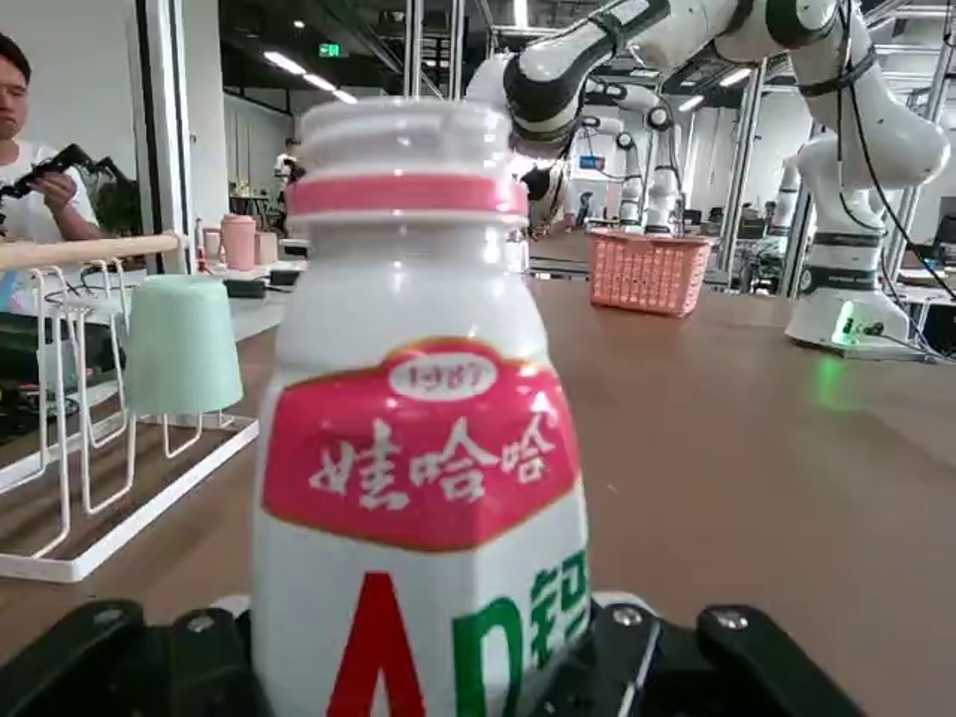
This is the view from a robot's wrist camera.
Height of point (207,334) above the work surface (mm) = 129
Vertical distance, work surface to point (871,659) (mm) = 0
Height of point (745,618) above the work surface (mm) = 159
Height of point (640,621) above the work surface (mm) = 155
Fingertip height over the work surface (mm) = 132
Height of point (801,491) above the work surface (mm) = 0
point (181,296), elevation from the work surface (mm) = 154
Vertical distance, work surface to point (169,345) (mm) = 124
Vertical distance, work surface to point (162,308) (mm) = 147
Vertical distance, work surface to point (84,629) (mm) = 155
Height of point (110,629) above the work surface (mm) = 154
